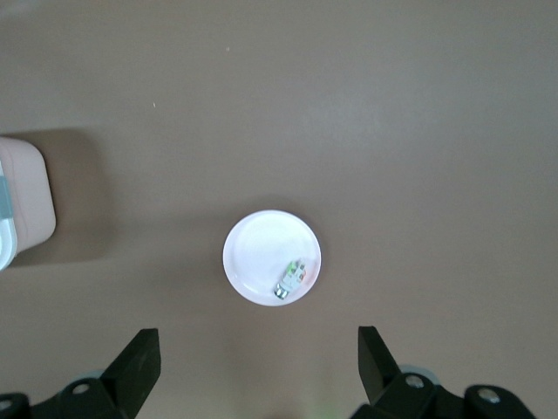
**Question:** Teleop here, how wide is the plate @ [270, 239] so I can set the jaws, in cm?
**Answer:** 18.3 cm.

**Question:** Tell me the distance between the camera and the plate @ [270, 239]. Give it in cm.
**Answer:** 64.3 cm.

